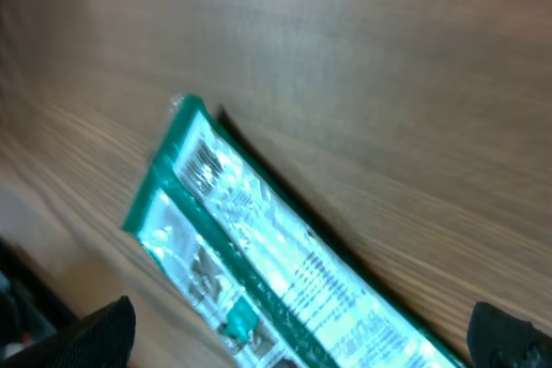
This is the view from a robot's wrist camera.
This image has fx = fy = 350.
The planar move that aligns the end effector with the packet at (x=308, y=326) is 0.4 cm right and 9.2 cm down.
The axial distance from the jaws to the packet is 8.6 cm.
